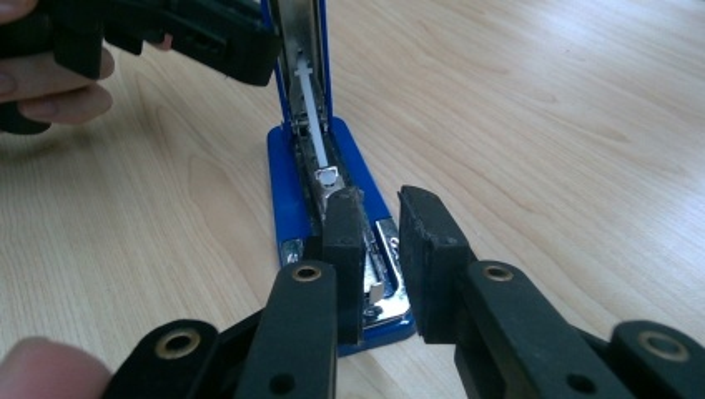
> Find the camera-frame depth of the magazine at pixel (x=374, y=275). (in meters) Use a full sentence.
Relative to the camera, the magazine at pixel (x=374, y=275) sits at a depth of 0.144 m.
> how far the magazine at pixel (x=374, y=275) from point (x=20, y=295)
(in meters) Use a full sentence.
Taking depth into account, the magazine at pixel (x=374, y=275) and point (x=20, y=295) are 0.165 m apart.
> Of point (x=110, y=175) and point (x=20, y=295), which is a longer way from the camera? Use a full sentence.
Looking at point (x=110, y=175) and point (x=20, y=295), the one further back is point (x=110, y=175).
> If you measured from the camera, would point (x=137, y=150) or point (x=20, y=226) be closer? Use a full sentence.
Of point (x=137, y=150) and point (x=20, y=226), the one in front from the camera's view is point (x=20, y=226).
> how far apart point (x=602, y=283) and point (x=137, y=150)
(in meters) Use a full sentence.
The vector from point (x=602, y=283) to point (x=137, y=150) has a length of 0.266 m.
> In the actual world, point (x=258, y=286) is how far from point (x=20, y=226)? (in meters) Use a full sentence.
The actual distance between point (x=258, y=286) and point (x=20, y=226) is close to 0.137 m.
